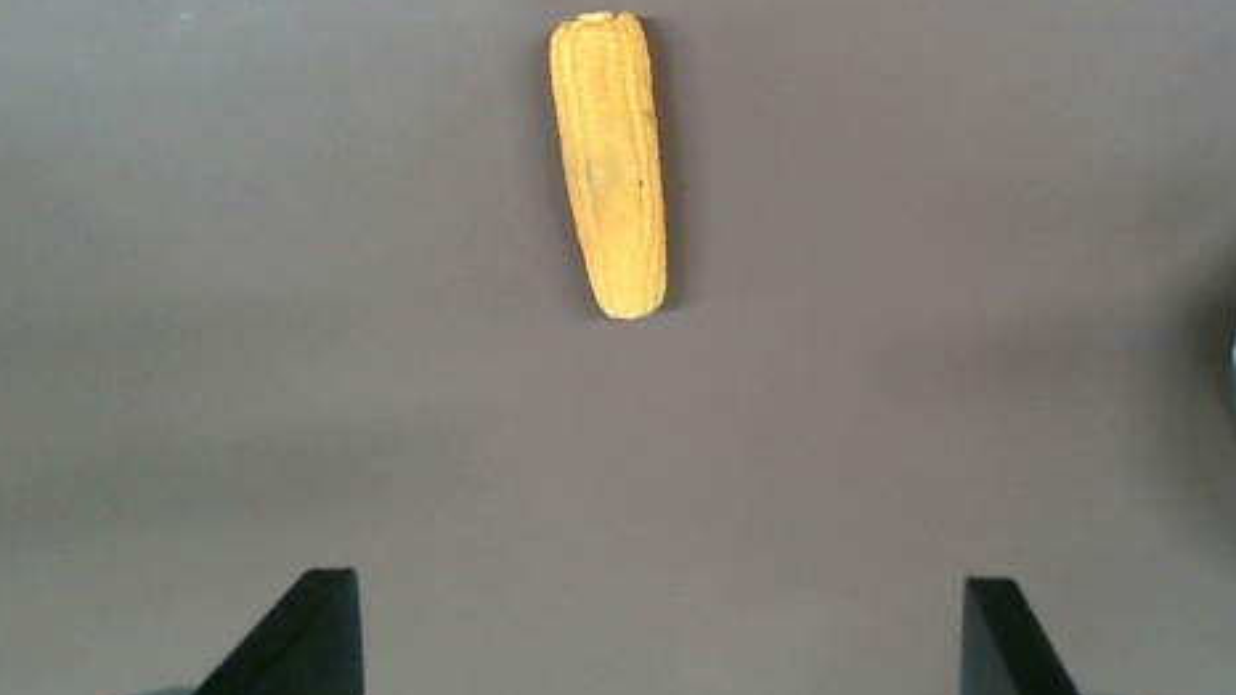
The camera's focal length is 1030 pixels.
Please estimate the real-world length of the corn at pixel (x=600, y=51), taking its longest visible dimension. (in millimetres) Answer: I make the corn at pixel (x=600, y=51) about 156mm.
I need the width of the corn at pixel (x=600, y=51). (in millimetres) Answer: About 46mm, judging by the image.
